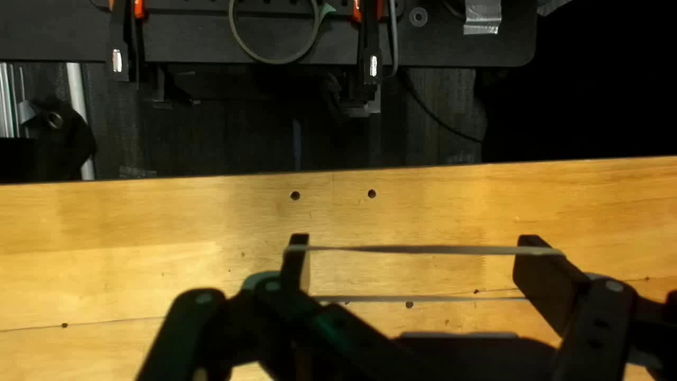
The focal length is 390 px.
Q1. Which is further into the scene, the spot at pixel <354, 273> or the spot at pixel <290, 134>?
A1. the spot at pixel <290, 134>

Q2. I want to know how far the spot at pixel <258, 118> is from the camera. (Unit: inches) Round it.
A2. 45 inches

Q3. Tell me how far into the scene the spot at pixel <602, 202> sits, measured from the camera. (Unit: inches) Round it.
A3. 17 inches

Q4. Which is nearer to the camera, would you say: the spot at pixel <405, 127> or the spot at pixel <445, 55>?
A4. the spot at pixel <445, 55>

Q5. Depth reading at the spot at pixel <634, 162> in inches? Round it.
A5. 17 inches

